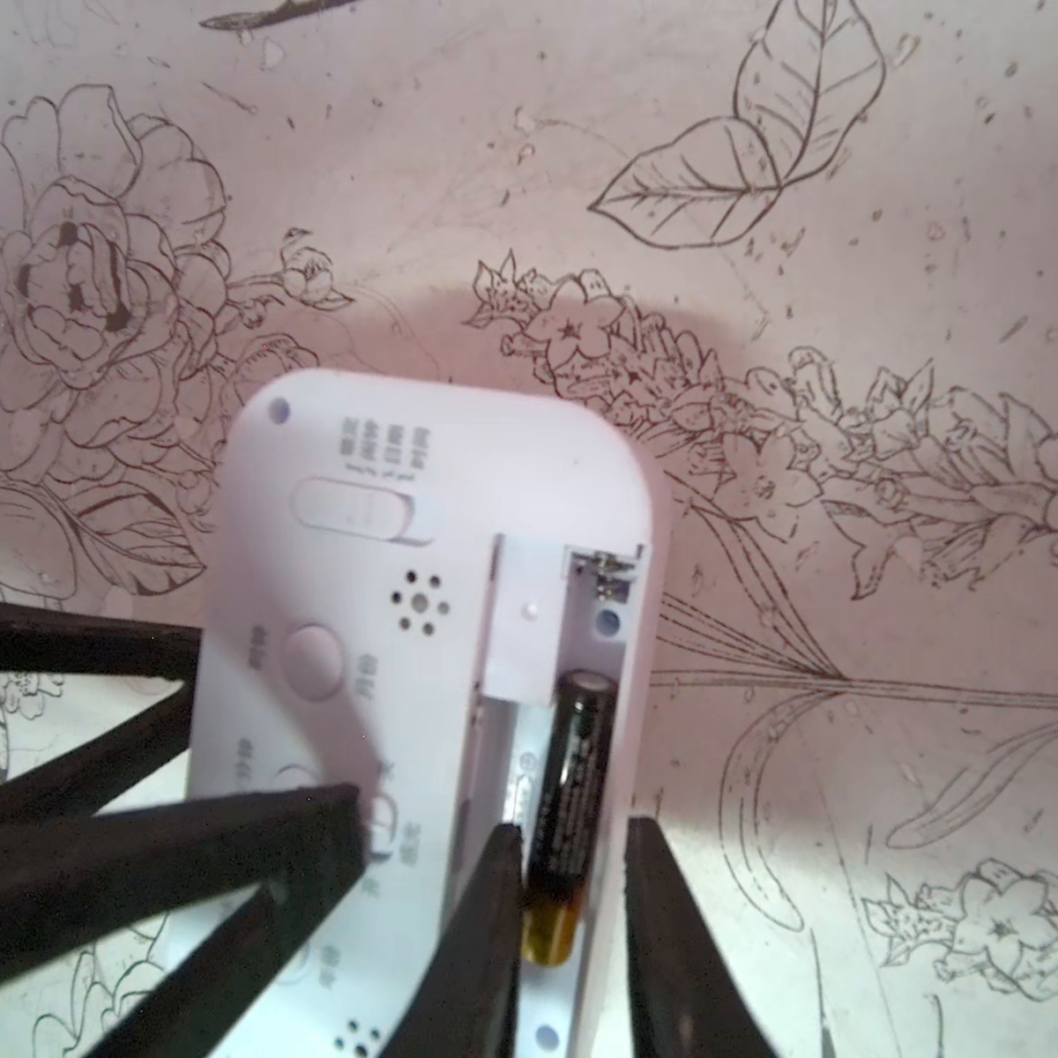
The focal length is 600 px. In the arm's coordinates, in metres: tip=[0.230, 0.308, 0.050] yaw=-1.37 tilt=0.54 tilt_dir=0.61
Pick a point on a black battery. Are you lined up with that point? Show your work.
Black battery: at (569, 805)
Going straight down, the gripper lands at: (576, 858)
Gap right in the picture ≈ -0.001 m
Gap up in the picture ≈ 0.009 m
Picture right, in the arm's axes = (cos(yaw), sin(yaw)) = (cos(-1.37), sin(-1.37)) = (0.199, -0.980)
Picture up, in the arm's axes = (-sin(yaw), cos(yaw)) = (0.980, 0.199)
Move = gap right × picture right + gap up × picture up = -0.001 × (0.199, -0.980) + 0.009 × (0.980, 0.199) = (0.009, 0.003) m
New position = tip + move = (0.230, 0.308) + (0.009, 0.003) = (0.239, 0.311) m
Length of the move = √(0.009² + 0.003²) = 0.009 m
Lined up (within 0.02 m)? 0.009 < 0.02, so yes
